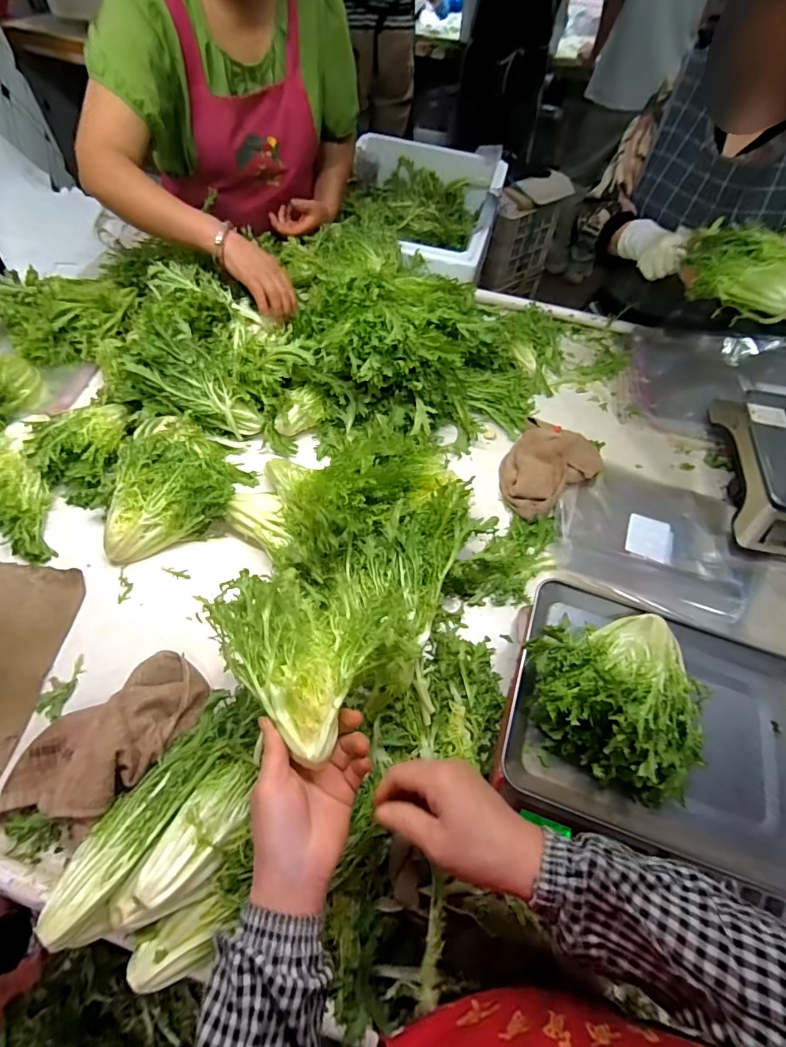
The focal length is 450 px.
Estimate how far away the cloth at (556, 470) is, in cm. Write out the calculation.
Endpoints: (578, 433), (520, 517)
Real span ≈ 17.0 cm
Span in pixels = √((578 − 520)² + (517 − 433)²) = 102 px
Depth = focal length × real span / span in pixels = 450 × 17.0 / 102 = 75.0 cm
